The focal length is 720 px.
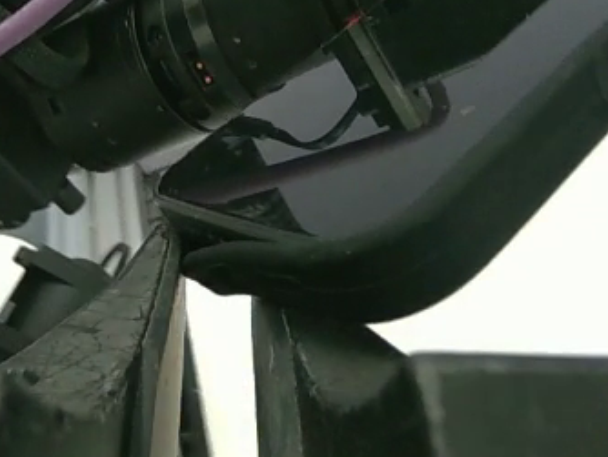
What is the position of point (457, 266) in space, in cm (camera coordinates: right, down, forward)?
(1.9, 0.5, 9.3)

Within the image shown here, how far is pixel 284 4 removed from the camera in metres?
0.18

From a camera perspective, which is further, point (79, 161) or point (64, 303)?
point (64, 303)

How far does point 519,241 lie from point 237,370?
21.7cm

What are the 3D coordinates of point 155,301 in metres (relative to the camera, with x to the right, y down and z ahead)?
(-0.022, 0.011, 0.104)

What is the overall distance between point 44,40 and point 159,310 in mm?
140

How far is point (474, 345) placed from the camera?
0.48 meters

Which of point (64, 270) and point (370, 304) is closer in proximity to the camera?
point (370, 304)

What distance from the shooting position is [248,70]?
200mm

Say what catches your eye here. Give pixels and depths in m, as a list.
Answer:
- case (534,73): 0.097 m

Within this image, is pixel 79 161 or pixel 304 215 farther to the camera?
pixel 79 161

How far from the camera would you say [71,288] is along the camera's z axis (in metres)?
0.41

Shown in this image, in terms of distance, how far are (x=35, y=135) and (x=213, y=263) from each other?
0.15m

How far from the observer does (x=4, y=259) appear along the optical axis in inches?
15.57

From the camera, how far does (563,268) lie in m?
0.50

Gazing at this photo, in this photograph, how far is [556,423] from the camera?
35 millimetres

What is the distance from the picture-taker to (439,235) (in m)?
0.09

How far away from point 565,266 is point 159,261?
16.69 inches
